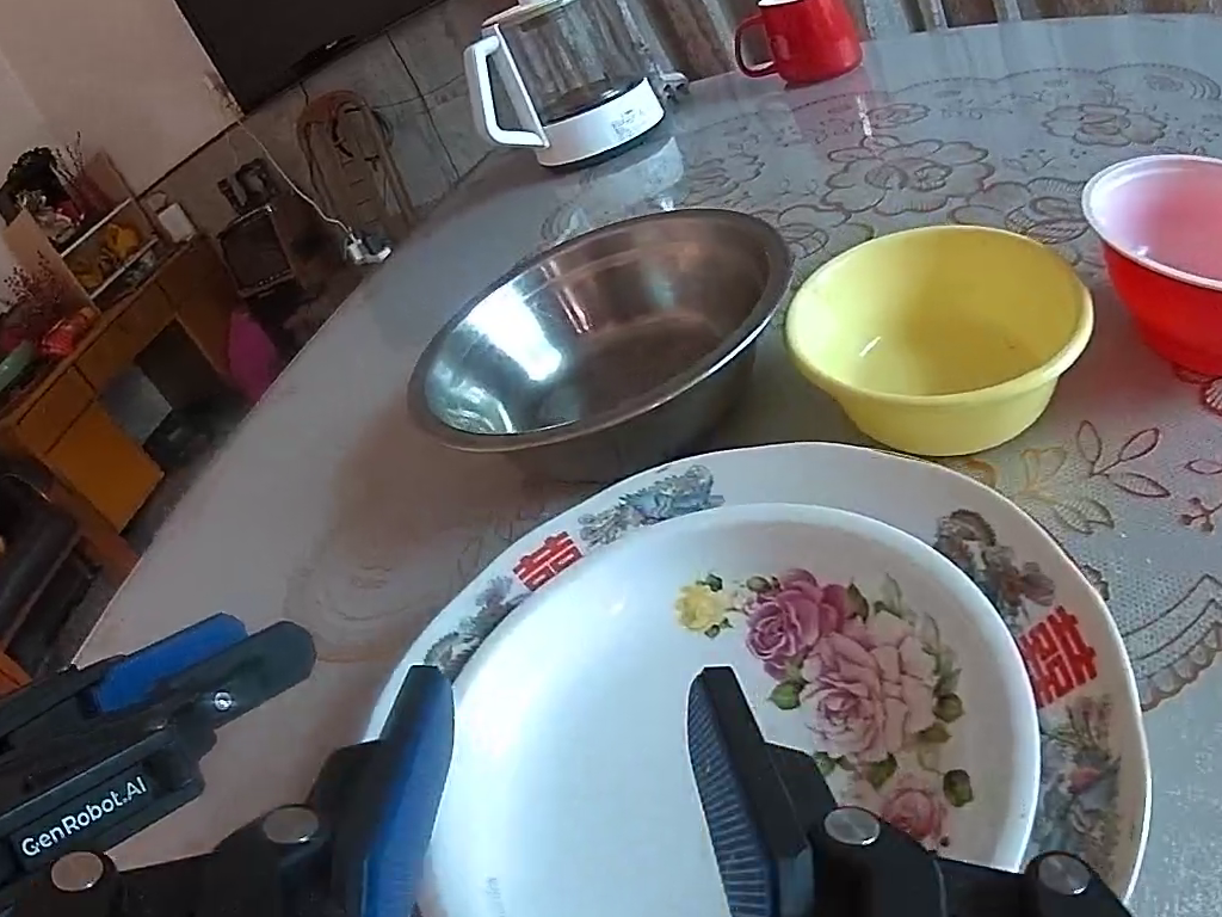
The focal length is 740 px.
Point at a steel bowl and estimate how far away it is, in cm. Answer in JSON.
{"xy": [608, 354], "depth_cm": 36.1}
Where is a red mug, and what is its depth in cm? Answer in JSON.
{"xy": [807, 25], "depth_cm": 55.1}
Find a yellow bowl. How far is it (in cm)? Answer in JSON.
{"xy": [945, 338], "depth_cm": 26.8}
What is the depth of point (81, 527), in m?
2.247
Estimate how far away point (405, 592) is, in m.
0.309
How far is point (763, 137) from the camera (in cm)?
53.0
